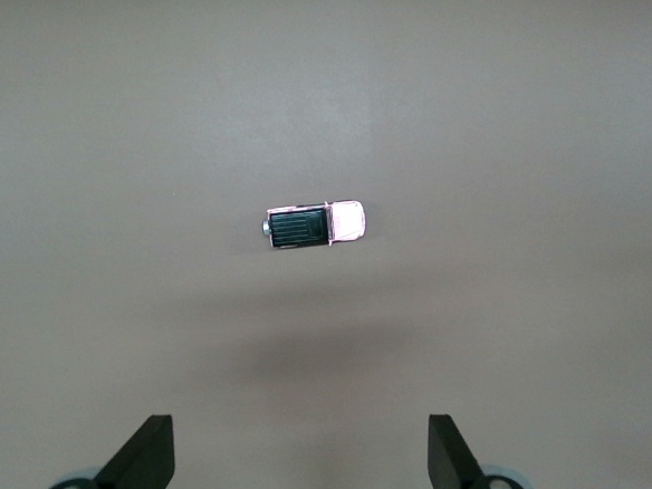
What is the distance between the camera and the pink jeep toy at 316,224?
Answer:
Approx. 21.8 inches
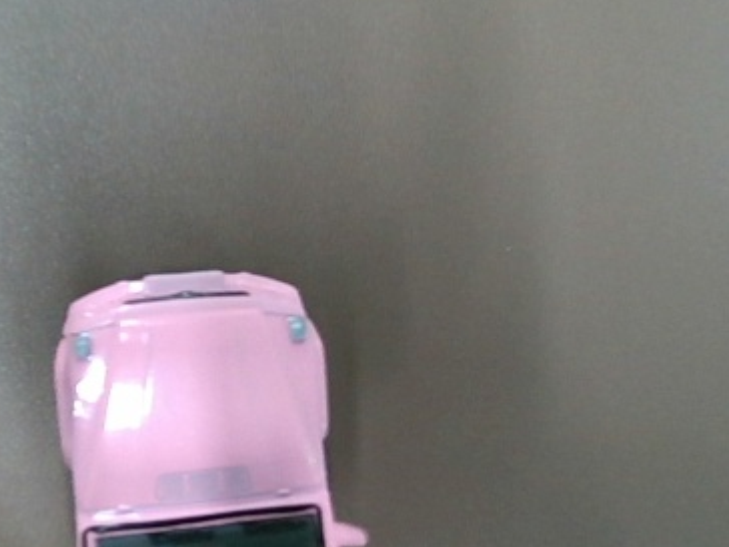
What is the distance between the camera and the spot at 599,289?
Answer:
Approx. 7.4 inches
